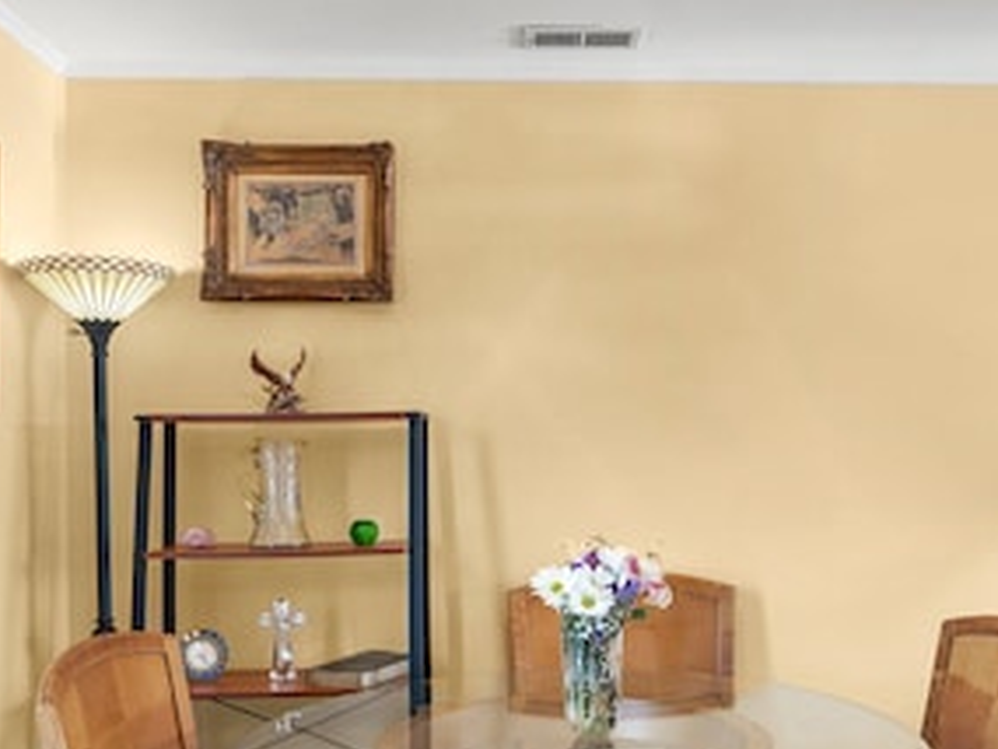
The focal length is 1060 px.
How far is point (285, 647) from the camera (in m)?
2.73
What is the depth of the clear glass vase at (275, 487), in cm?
275.2
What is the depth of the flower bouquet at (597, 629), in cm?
192.2
